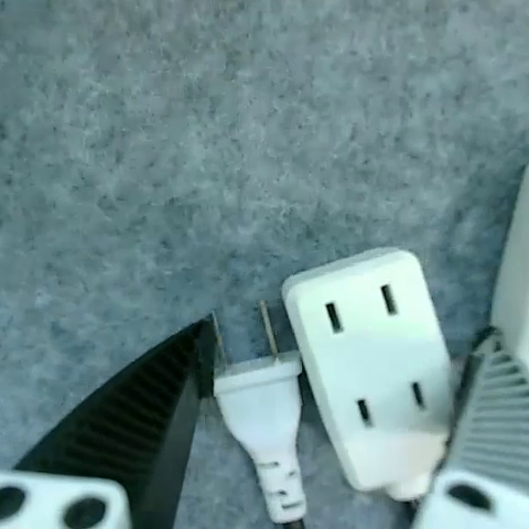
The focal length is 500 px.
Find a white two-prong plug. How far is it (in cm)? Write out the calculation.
Pixel: (256, 391)
Endpoints: (222, 415), (299, 412)
Span in pixels = √((299 - 222)² + (415 - 412)²) = 77 px
Physical span ≈ 1.8 cm
Distance = focal length · physical span / span in pixels = 500 · 1.8 / 77 = 11.7 cm
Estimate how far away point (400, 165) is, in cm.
12.2
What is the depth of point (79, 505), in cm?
7.3
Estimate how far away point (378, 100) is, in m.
0.121
